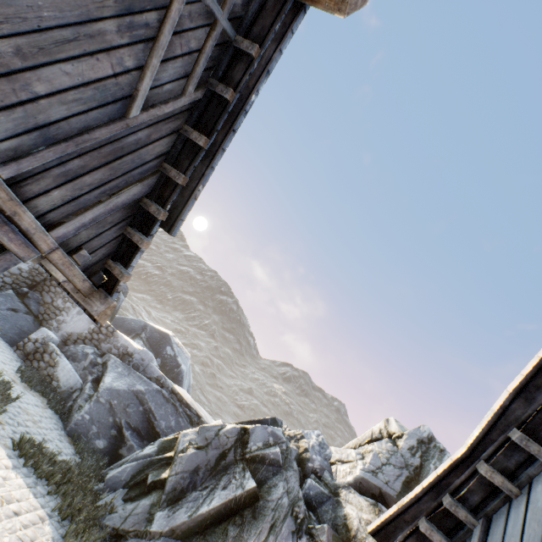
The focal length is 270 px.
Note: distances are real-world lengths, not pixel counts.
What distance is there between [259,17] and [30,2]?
181 cm

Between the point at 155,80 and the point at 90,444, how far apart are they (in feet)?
35.2

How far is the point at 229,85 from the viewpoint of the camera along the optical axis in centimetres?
256

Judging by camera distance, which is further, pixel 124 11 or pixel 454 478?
pixel 454 478

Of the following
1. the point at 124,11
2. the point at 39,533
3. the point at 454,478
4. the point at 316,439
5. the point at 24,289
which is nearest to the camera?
the point at 124,11

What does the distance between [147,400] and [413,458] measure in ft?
29.4

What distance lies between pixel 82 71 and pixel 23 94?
1.27 feet

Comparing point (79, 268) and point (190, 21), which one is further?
point (79, 268)

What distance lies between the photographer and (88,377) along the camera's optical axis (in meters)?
10.4

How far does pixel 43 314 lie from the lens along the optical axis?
12.0m

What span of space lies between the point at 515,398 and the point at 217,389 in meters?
57.4

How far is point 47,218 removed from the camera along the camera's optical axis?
214 centimetres

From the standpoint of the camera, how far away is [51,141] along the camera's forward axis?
1865 millimetres

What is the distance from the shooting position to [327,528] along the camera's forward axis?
574cm

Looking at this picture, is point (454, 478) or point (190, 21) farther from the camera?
point (454, 478)

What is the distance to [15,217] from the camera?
1.92 m

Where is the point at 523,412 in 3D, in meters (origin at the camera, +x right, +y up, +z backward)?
(2.08, -1.17, -2.23)

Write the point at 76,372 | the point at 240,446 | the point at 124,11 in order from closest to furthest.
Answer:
the point at 124,11 < the point at 240,446 < the point at 76,372

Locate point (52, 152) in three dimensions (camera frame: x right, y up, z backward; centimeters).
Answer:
(-151, 82, -187)

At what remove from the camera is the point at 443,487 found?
2.43m

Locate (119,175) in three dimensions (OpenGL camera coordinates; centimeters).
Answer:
(-135, 85, -242)

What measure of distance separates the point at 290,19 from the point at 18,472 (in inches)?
343

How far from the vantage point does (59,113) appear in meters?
1.81
